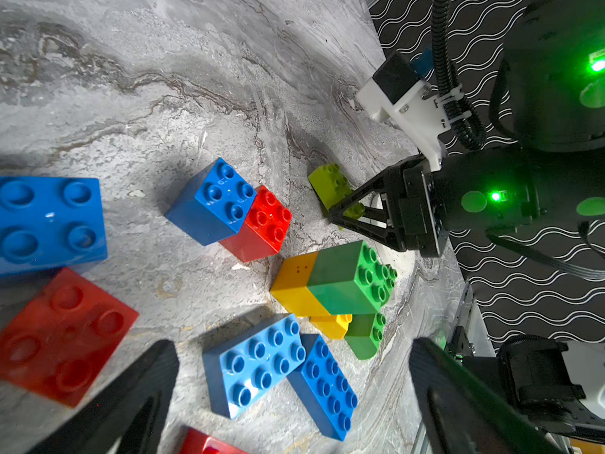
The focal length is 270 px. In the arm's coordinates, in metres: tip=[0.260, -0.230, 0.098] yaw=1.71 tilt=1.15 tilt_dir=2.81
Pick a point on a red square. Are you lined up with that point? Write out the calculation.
Red square: pixel (51, 350)
Spot straight below the gripper: (183, 355)
Offset right in the image ≈ -0.063 m
Offset up in the image ≈ 0.002 m
Image right, in the arm's axes = (cos(yaw), sin(yaw)) = (cos(1.71), sin(1.71)) = (-0.139, 0.990)
Image up, in the arm's axes = (-sin(yaw), cos(yaw)) = (-0.990, -0.139)
Move = offset right × image right + offset up × image up = -0.063 × (-0.139, 0.990) + 0.002 × (-0.990, -0.139) = (0.007, -0.063) m
New position = tip + move = (0.260, -0.230) + (0.007, -0.063) = (0.267, -0.293) m
Length of the move = √(0.007² + (-0.063)²) = 0.063 m
Lined up (within 0.02 m)? 0.063 ≥ 0.02, so no
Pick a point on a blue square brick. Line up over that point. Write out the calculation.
Blue square brick: pixel (43, 214)
Spot straight below the gripper: (183, 355)
Offset right in the image ≈ -0.078 m
Offset up in the image ≈ 0.041 m
Image right, in the arm's axes = (cos(yaw), sin(yaw)) = (cos(1.71), sin(1.71)) = (-0.139, 0.990)
Image up, in the arm's axes = (-sin(yaw), cos(yaw)) = (-0.990, -0.139)
Move = offset right × image right + offset up × image up = -0.078 × (-0.139, 0.990) + 0.041 × (-0.990, -0.139) = (-0.030, -0.083) m
New position = tip + move = (0.260, -0.230) + (-0.030, -0.083) = (0.230, -0.313) m
Length of the move = √((-0.030)² + (-0.083)²) = 0.088 m
Lined up before the move (within 0.02 m)? 0.088 ≥ 0.02, so no
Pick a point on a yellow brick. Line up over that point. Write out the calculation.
Yellow brick: pixel (290, 291)
Spot straight below the gripper: (183, 355)
Offset right in the image ≈ 0.063 m
Offset up in the image ≈ 0.039 m
Image right, in the arm's axes = (cos(yaw), sin(yaw)) = (cos(1.71), sin(1.71)) = (-0.139, 0.990)
Image up, in the arm's axes = (-sin(yaw), cos(yaw)) = (-0.990, -0.139)
Move = offset right × image right + offset up × image up = 0.063 × (-0.139, 0.990) + 0.039 × (-0.990, -0.139) = (-0.047, 0.057) m
New position = tip + move = (0.260, -0.230) + (-0.047, 0.057) = (0.213, -0.173) m
Length of the move = √((-0.047)² + 0.057²) = 0.074 m
Lined up before the move (within 0.02 m)? 0.074 ≥ 0.02, so no
